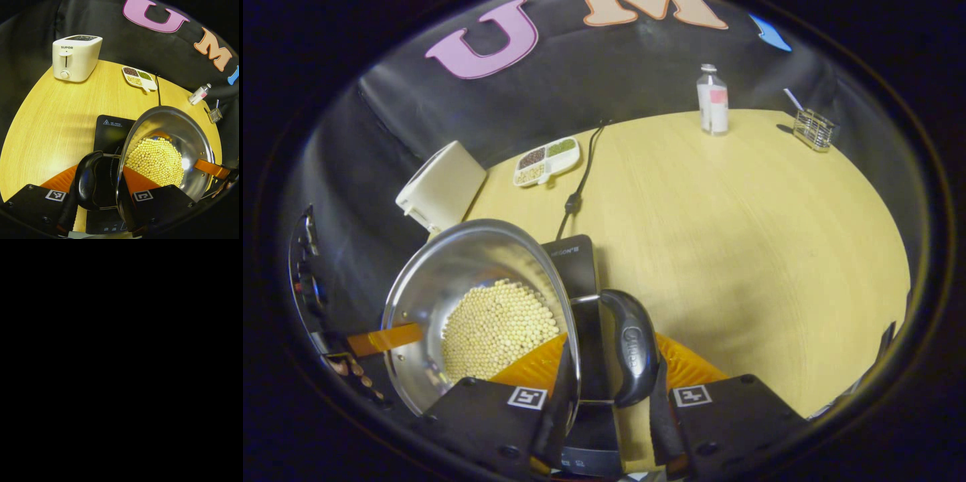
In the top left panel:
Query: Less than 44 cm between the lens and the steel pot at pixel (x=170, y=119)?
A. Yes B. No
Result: A. Yes
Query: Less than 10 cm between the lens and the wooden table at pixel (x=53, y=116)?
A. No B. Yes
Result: A. No
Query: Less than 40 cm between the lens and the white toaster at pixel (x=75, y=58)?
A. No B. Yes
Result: B. Yes
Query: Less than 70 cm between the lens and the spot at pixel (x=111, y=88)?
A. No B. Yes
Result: B. Yes
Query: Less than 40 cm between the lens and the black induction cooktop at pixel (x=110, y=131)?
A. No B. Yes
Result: B. Yes
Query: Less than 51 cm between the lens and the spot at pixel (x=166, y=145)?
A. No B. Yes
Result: B. Yes
